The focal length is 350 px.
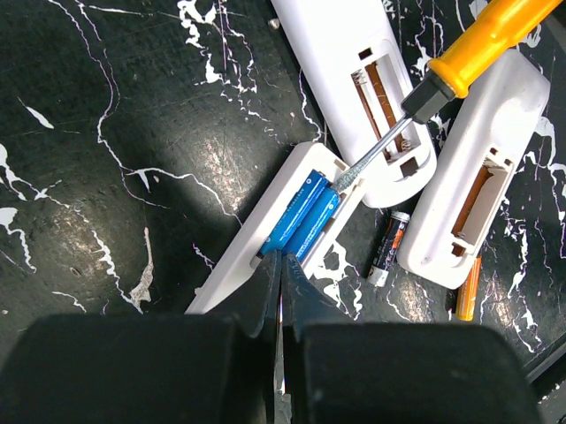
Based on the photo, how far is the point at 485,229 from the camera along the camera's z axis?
19.2cm

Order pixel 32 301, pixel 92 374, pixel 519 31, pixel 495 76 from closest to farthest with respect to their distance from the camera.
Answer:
pixel 92 374 → pixel 519 31 → pixel 32 301 → pixel 495 76

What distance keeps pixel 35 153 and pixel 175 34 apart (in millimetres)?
71

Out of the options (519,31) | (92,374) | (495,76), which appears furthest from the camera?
(495,76)

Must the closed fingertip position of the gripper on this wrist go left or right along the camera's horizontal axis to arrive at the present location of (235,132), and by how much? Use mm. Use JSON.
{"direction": "left", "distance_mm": 20}

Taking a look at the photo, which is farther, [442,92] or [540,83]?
[540,83]

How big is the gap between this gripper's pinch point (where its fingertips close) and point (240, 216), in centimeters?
2.9

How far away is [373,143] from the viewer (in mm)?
158

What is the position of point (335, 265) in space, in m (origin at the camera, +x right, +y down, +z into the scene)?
(0.028, 0.027, 0.186)

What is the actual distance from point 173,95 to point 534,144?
0.736 feet

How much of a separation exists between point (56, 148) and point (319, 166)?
0.105 metres

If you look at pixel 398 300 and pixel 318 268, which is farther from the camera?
pixel 398 300

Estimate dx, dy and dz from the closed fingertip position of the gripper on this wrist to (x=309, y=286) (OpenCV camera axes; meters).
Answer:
(0.009, 0.002, -0.047)

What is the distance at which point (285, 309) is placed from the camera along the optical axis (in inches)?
3.34

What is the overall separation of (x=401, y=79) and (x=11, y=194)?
0.550ft

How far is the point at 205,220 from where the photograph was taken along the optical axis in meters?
0.156

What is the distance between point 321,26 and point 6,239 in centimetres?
14.9

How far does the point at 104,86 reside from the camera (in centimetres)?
13.3

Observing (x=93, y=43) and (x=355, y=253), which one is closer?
(x=93, y=43)

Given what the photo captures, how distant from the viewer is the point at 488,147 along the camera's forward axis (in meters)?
0.180

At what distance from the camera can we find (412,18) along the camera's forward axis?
17.4cm

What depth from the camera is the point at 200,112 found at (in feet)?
0.482

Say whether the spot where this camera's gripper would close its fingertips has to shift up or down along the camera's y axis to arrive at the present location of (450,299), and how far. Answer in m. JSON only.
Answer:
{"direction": "down", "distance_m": 0.036}

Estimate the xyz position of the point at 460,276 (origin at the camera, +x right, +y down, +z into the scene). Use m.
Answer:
(0.099, 0.035, 0.193)

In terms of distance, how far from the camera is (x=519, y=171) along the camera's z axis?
0.730ft

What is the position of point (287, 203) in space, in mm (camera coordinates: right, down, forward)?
(2, -5, 148)

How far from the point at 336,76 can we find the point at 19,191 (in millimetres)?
134
